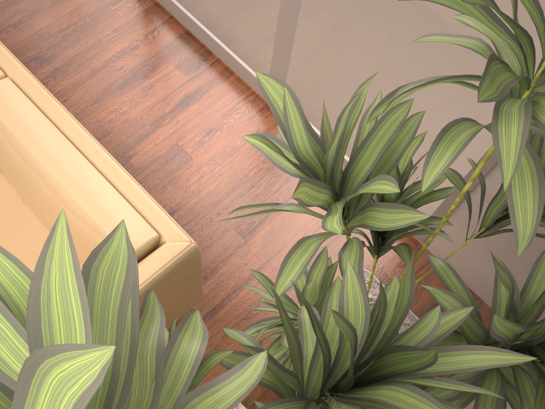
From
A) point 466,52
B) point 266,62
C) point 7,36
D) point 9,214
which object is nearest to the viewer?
point 466,52

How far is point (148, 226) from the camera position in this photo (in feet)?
5.76

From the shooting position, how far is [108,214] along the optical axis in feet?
5.71

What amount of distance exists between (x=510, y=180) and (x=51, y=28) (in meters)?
2.76

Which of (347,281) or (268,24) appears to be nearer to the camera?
(347,281)

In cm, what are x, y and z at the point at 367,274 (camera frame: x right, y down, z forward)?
(39, 29, 233)

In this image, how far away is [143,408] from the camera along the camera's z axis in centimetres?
85

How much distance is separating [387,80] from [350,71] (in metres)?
0.19

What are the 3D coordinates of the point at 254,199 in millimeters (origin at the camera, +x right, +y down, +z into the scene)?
(-87, -23, 2755)

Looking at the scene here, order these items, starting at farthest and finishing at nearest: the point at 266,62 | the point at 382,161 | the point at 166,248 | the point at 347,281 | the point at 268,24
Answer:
the point at 266,62 → the point at 268,24 → the point at 166,248 → the point at 382,161 → the point at 347,281

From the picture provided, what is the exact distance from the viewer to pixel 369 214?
4.36 feet

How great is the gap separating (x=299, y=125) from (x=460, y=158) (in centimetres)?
117

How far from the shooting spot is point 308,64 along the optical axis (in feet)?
8.33

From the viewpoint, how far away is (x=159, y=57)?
307 centimetres

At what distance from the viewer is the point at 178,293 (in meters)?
1.97

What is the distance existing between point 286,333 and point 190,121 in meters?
1.86

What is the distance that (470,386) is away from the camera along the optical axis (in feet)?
3.20

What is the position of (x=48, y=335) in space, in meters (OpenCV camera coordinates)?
(-0.23, 0.13, 0.56)

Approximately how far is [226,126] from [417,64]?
3.72ft

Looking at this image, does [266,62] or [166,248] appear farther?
[266,62]

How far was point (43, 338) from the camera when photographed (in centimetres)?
56

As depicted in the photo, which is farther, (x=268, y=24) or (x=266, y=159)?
(x=266, y=159)

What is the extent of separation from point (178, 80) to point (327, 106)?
86cm
